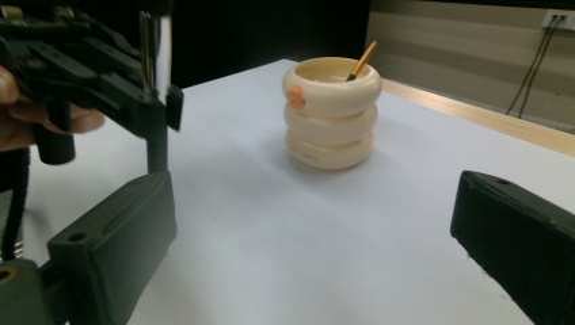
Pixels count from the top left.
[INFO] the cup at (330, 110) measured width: 10 centimetres
